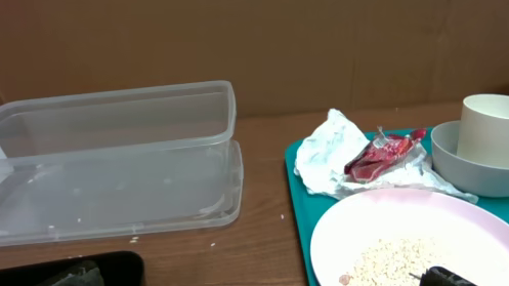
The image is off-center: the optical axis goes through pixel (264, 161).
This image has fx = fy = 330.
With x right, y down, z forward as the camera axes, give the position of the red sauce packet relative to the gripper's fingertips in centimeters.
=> (15.7, -5.0, 31.8)
